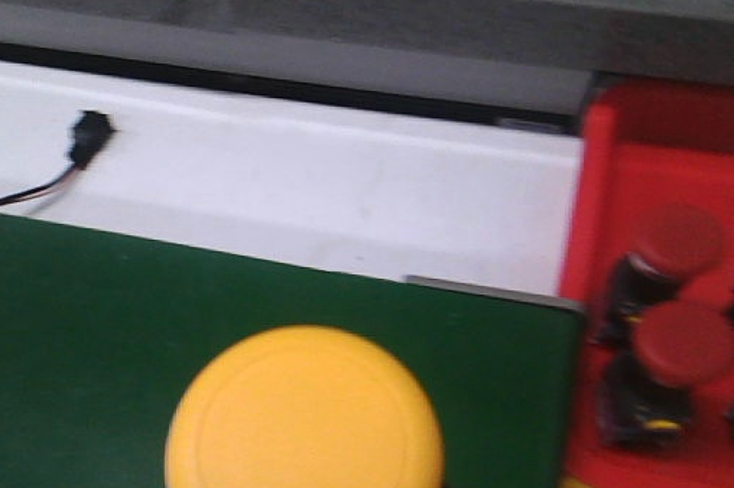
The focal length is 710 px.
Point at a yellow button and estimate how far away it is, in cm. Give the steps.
Location: (304, 458)
Opposite edges: (166, 462), (442, 462)
Size in the image = 442 − 166 = 276 px
Physical size ≈ 3.4 cm
Depth = focal length × physical size ÷ size in the image = 710 × 3.4 ÷ 276 = 8.7 cm
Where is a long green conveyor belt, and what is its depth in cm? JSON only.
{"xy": [22, 354], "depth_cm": 31.3}
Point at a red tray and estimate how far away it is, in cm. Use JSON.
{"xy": [663, 142], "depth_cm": 42.3}
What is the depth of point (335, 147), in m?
0.454
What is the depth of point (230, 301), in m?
0.316
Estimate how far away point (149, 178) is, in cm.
45.5
